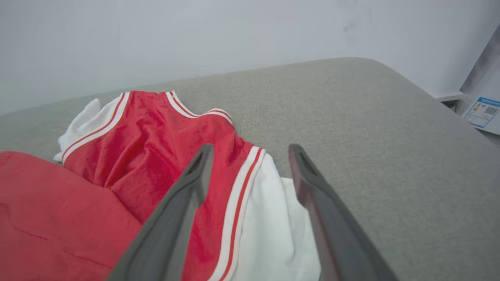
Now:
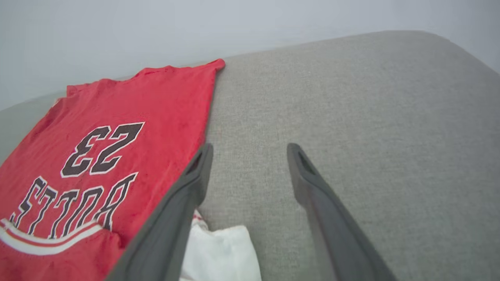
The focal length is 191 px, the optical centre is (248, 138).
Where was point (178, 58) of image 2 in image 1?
[161, 78]
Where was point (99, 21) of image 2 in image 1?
[88, 42]
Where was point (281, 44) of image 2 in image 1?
[253, 68]
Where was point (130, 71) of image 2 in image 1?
[113, 89]
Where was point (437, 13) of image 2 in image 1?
[380, 44]
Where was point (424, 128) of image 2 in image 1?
[353, 123]
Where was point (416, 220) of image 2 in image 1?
[341, 185]
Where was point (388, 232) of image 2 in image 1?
hidden
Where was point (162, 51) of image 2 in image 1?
[146, 71]
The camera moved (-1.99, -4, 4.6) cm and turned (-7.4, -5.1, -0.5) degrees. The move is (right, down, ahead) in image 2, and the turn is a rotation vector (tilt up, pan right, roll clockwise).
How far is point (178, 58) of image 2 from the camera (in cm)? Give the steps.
Match in image 1: (161, 78)
Lens distortion: small
Without the rotation = (161, 78) rotated by (7.4, 5.1, 0.5) degrees = (178, 52)
Shift in y = 52 − 58 = -6 px, too small to triangulate
Estimated depth ≈ 55.2 cm
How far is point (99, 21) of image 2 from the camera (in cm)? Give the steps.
Match in image 1: (88, 42)
Lens distortion: too large to triangulate
Estimated depth ≈ 47.6 cm
